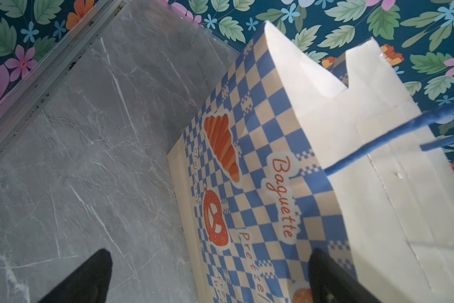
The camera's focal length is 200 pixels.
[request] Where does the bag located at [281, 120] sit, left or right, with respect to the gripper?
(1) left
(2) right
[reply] (2) right
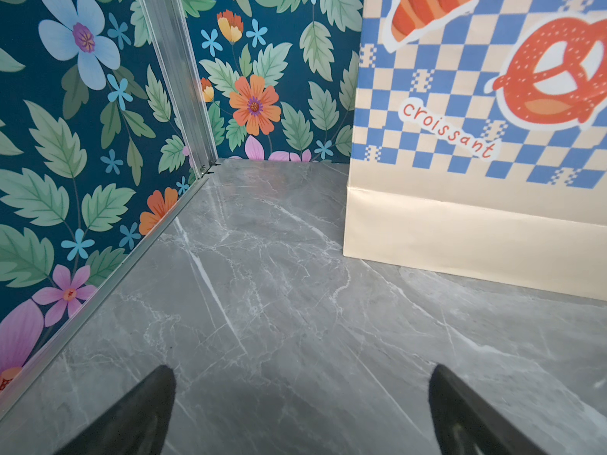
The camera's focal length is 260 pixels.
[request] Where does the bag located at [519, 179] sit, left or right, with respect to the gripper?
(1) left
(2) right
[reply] (2) right
